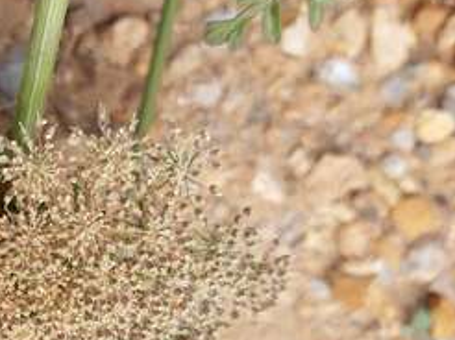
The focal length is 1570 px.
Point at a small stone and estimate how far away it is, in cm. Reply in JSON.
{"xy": [391, 39], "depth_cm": 42.5}
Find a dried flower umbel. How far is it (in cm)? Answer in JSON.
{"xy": [15, 261], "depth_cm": 33.1}
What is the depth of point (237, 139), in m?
0.429
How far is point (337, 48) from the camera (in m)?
0.426
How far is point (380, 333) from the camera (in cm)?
43.7
